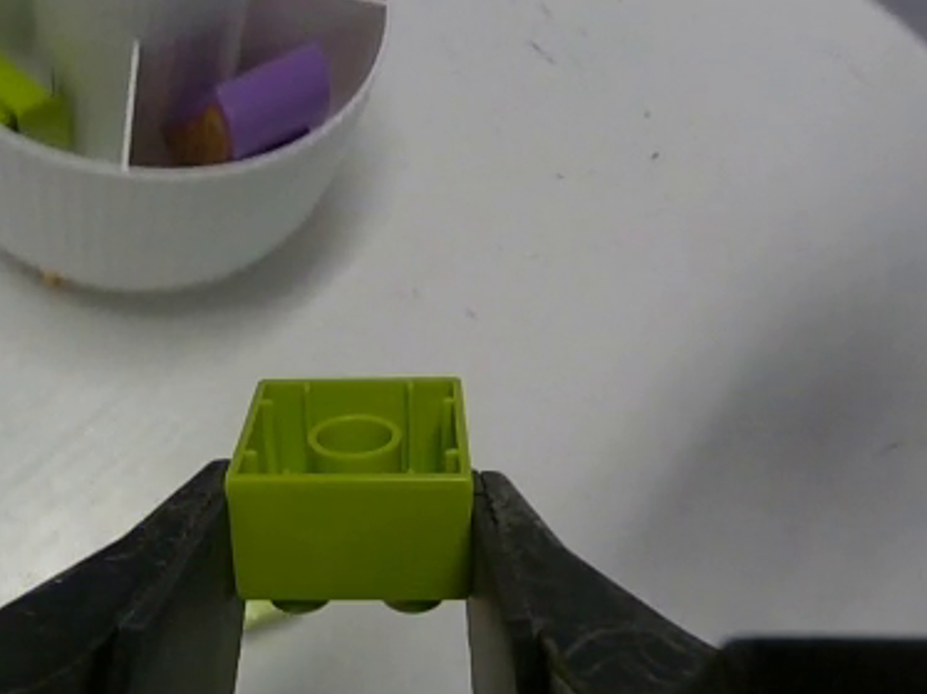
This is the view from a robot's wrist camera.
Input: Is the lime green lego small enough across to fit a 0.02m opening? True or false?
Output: false
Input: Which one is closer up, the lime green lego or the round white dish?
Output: Going with the lime green lego.
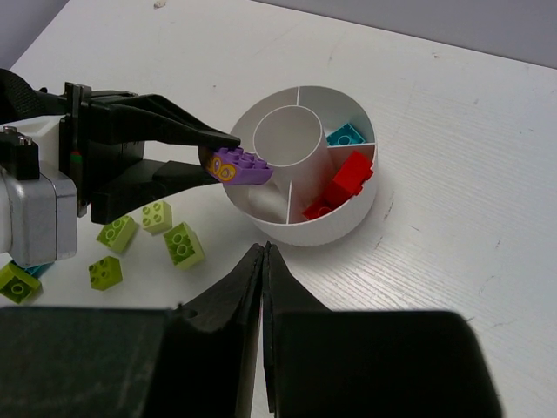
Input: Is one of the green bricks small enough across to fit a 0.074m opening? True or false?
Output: true
